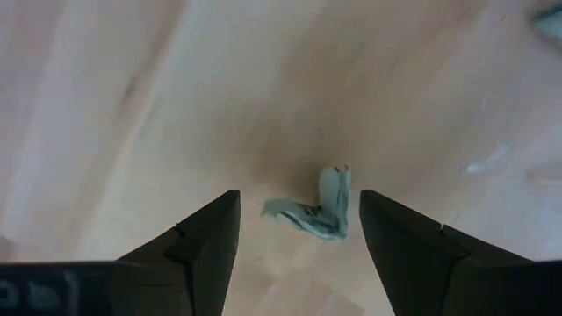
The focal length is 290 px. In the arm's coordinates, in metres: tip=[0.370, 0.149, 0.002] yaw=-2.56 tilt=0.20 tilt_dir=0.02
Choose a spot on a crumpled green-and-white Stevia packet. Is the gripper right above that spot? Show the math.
Crumpled green-and-white Stevia packet: at (314, 211)
Spot straight below the gripper: (305, 205)
Offset right in the image ≈ 0.003 m
Offset up in the image ≈ -0.003 m
Image right, in the arm's axes = (cos(yaw), sin(yaw)) = (cos(-2.56), sin(-2.56)) = (-0.836, -0.549)
Image up, in the arm's axes = (-sin(yaw), cos(yaw)) = (0.549, -0.836)
Move = offset right × image right + offset up × image up = 0.003 × (-0.836, -0.549) + (-0.003) × (0.549, -0.836) = (-0.004, 0.001) m
New position = tip + move = (0.370, 0.149) + (-0.004, 0.001) = (0.366, 0.150) m
Distance to move = √((-0.004)² + 0.001²) = 0.004 m
Lined up (within 0.02 m)? 0.004 < 0.02, so yes
